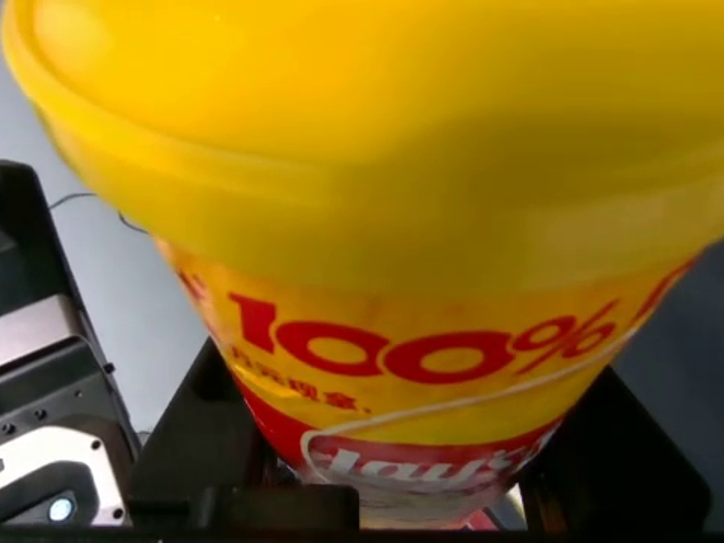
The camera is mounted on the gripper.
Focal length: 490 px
Q1. camera to point <150, 409> distance pls
A1. About 1197mm

Q2. How much farther into the scene does point <134, 263> lie than point <721, 352>?
A2. About 1114mm

Q3. How much distance separates the camera from point <98, 287>?
A3. About 1365mm

Q4. distance camera point <131, 258>
A4. About 1392mm

Q5. What is the distance between point <150, 409> and point <134, 263>, measured point to point?
A5. About 427mm

Q6. What's the camera depth reading for point <668, 325>?
A6. About 280mm

Q7. How far is point <682, 323> from me, looking through this camera?
A7. About 281mm

Q8. Point <668, 325> is how far from point <131, 258>?
A8. About 1388mm

